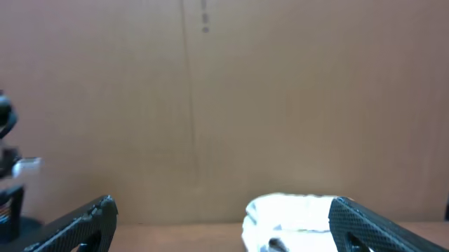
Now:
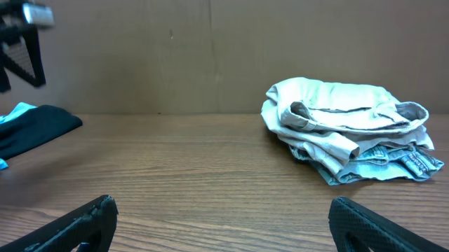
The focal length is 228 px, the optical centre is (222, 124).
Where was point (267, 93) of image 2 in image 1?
[247, 209]
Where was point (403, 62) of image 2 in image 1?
[366, 176]
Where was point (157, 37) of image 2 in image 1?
[143, 153]
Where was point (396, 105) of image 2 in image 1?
hidden
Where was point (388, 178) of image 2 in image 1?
out of view
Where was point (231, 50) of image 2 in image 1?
[212, 166]
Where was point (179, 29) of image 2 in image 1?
[164, 147]
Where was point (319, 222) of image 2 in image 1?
out of view
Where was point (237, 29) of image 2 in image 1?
[217, 148]
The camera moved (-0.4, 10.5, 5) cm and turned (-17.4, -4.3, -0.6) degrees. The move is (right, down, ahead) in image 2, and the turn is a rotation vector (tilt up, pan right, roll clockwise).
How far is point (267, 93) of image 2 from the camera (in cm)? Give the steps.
In image 1: (247, 209)
Lens distortion: small
Without the rotation = (247, 209) rotated by (17.4, 4.3, 0.6) degrees = (262, 137)
Shift in y = 137 - 93 = 44 px
Pixels from centre = 137 - 124 = 13 px
Depth = (focal length * move down - pixels from centre * move ahead) / shift = (228 * 10.5 - 13 * 5) / 44 = (2394 - 65) / 44 = 2329 / 44 = 52.9 cm
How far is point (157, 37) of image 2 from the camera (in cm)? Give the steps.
In image 1: (143, 153)
Lens distortion: small
Without the rotation = (143, 153) rotated by (17.4, 4.3, 0.6) degrees = (161, 83)
Shift in y = 83 - 37 = 46 px
Pixels from centre = 83 - 124 = -41 px
Depth = (focal length * move down - pixels from centre * move ahead) / shift = (228 * 10.5 - (-41) * 5) / 46 = (2394 - (-205)) / 46 = 2599 / 46 = 56.5 cm
